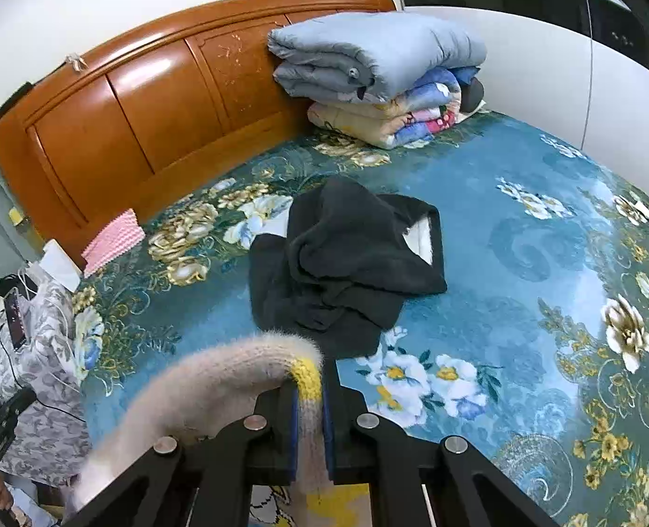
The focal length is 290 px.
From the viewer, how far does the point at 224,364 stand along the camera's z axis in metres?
0.107

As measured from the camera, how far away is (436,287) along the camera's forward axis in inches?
17.20

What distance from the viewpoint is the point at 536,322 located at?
1.205 ft

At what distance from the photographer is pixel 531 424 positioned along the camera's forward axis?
26.4 centimetres

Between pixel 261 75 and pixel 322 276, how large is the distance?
0.810 meters

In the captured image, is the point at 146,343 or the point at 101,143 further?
the point at 101,143

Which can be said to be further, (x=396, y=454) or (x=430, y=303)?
(x=430, y=303)

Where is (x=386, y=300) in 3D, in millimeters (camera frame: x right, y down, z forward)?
(93, 55, 422)

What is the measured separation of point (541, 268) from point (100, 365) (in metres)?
0.899

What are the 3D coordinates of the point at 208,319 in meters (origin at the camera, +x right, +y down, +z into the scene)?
(-0.209, 0.099, 0.484)

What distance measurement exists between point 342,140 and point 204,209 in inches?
19.95

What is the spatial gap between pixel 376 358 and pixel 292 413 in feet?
1.087

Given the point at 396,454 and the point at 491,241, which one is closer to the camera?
the point at 396,454

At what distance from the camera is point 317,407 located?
9.5 centimetres

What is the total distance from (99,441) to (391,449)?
550 millimetres

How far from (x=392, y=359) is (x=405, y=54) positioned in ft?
2.387

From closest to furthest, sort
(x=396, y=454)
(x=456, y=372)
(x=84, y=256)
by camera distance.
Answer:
(x=396, y=454)
(x=456, y=372)
(x=84, y=256)

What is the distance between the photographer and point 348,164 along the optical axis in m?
0.805

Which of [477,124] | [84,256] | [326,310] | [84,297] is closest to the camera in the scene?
[326,310]

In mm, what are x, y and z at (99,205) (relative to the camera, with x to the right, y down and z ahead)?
(-678, -198, 668)

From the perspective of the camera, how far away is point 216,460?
5.6cm

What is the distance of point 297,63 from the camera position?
73.9 centimetres

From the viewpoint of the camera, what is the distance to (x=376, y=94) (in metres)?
0.653
